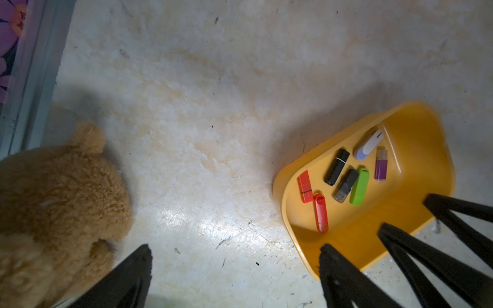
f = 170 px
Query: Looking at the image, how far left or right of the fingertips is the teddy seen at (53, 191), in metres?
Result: 0.164 left
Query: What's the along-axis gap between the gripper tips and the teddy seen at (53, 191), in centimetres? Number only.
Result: 5.9
